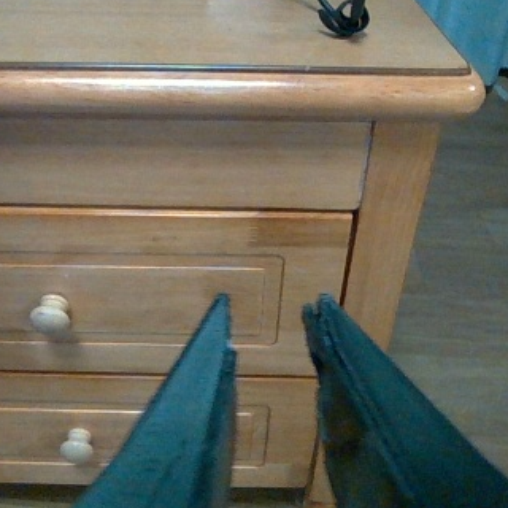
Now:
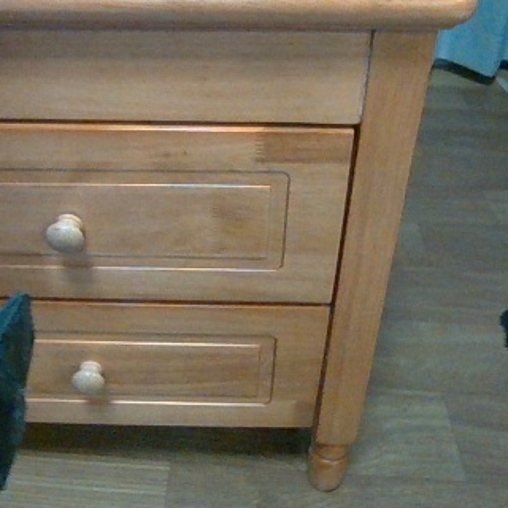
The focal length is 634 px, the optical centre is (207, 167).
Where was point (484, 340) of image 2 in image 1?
[480, 374]
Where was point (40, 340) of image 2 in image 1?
[26, 409]
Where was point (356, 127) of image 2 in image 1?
[355, 213]
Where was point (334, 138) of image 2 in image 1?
[331, 223]
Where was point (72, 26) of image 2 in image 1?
[53, 116]
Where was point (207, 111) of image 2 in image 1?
[198, 197]
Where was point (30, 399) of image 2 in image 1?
[17, 462]
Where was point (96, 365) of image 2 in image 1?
[84, 433]
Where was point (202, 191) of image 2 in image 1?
[193, 273]
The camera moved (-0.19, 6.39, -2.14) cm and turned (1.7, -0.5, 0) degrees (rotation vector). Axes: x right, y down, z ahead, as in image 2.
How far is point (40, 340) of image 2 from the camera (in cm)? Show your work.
Match in image 1: (26, 409)
Lens distortion: small
Corrected for the turn = (26, 409) rotated by (-1.7, 0.5, 0) degrees = (30, 430)
Parallax in y = 430 - 340 = 90 px
Pixels from centre = 430 - 167 = 263 px
Depth = (focal length · move down - pixels from centre · move ahead) / parallax = (634 · 6.39 - 263 · (-2.14)) / 90 = (4051.26 - (-562.82)) / 90 = 4614.08 / 90 = 51.3 cm
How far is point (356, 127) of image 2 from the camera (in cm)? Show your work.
Match in image 1: (355, 213)
Lens distortion: small
Corrected for the turn = (355, 213) rotated by (-1.7, 0.5, 0) degrees = (361, 232)
Parallax in y = 232 - 127 = 105 px
Pixels from centre = 232 - 167 = 65 px
Depth = (focal length · move down - pixels from centre · move ahead) / parallax = (634 · 6.39 - 65 · (-2.14)) / 105 = (4051.26 - (-139.1)) / 105 = 4190.36 / 105 = 39.9 cm
